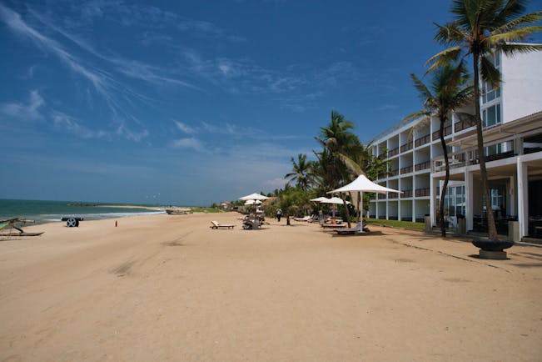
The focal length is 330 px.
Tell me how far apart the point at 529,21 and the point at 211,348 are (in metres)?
14.1

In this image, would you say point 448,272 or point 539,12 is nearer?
point 448,272

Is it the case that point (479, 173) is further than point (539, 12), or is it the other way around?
point (479, 173)

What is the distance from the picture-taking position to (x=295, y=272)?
299 inches

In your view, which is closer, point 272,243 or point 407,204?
point 272,243

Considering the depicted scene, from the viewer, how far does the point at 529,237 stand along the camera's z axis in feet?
42.5

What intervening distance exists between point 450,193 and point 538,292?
26189mm

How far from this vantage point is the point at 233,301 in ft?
17.6

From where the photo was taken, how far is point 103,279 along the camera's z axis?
7.11 m

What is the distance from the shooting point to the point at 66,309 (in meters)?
5.18

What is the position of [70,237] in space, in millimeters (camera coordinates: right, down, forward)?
(-10409, 2915, 17375)

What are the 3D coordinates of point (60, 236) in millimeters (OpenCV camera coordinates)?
(-11114, 2921, 17672)

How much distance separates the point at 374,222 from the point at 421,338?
29.1 meters

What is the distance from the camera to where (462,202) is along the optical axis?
2764cm

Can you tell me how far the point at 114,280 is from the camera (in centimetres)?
700

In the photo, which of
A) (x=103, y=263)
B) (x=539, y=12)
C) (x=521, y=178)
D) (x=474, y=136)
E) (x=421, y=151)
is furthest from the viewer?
(x=421, y=151)

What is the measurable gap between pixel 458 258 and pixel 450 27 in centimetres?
833

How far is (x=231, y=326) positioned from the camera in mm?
4297

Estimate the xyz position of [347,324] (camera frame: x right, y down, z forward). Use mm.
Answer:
(974, 1826, 4258)

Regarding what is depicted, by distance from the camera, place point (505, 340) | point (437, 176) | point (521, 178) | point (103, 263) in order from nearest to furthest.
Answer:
point (505, 340)
point (103, 263)
point (521, 178)
point (437, 176)

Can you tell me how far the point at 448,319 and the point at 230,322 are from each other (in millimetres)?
2867

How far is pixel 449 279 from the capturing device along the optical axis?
6.58 m

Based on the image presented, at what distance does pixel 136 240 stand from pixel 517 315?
14533mm
